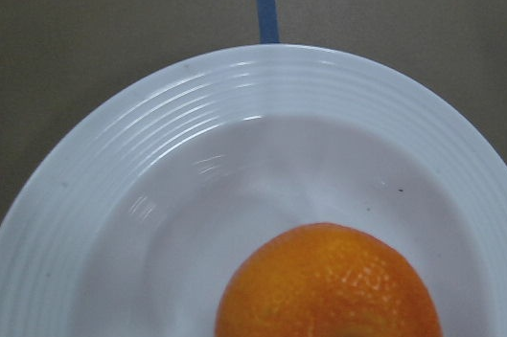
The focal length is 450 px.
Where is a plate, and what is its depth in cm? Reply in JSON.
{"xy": [126, 164], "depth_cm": 16.4}
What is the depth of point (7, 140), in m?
0.188
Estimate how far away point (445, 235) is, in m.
0.199
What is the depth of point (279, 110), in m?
0.186
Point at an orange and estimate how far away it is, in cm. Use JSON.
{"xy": [327, 307], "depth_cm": 13.4}
